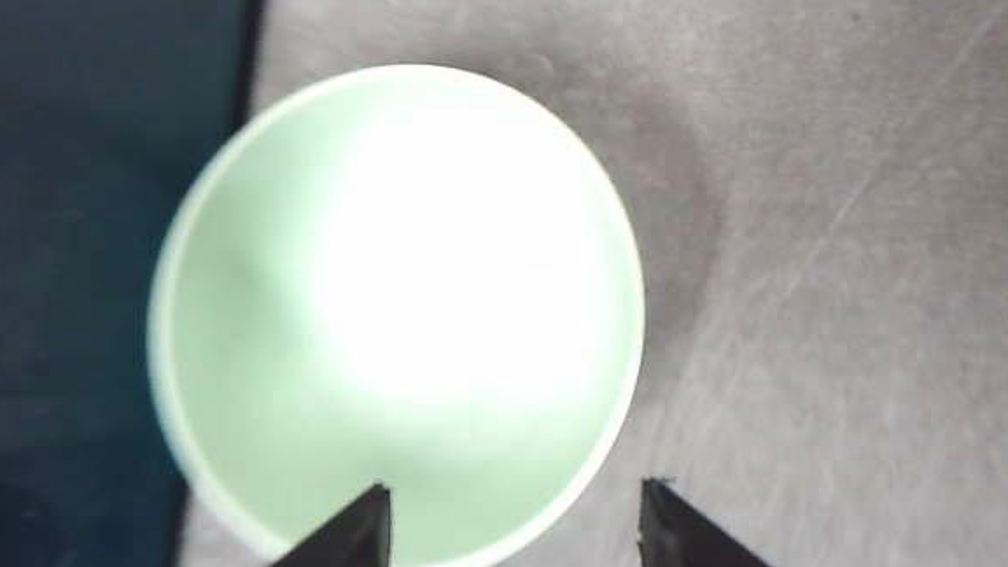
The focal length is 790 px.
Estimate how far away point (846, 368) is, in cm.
23.5
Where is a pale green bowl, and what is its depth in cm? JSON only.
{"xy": [398, 298], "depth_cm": 26.8}
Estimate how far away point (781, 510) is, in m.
0.23
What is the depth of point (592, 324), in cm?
24.9
